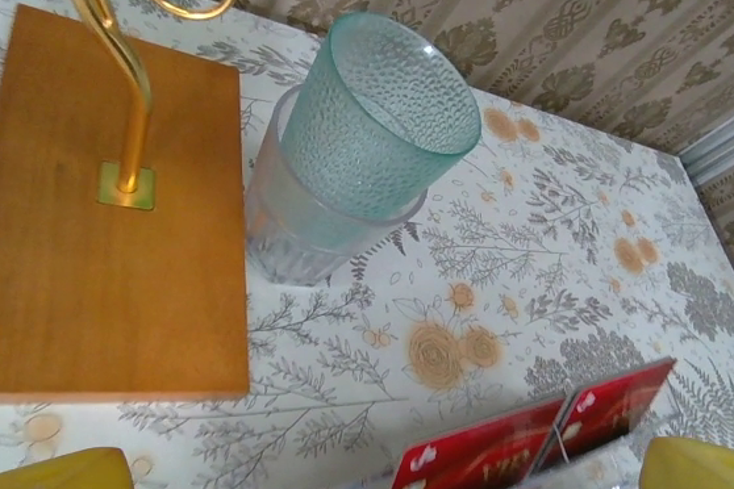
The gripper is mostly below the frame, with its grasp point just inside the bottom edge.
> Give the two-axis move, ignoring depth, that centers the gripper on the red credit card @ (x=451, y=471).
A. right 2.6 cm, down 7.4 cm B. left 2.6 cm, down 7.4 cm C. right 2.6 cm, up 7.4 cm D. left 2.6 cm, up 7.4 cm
A
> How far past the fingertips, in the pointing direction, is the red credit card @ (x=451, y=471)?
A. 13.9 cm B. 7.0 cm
B
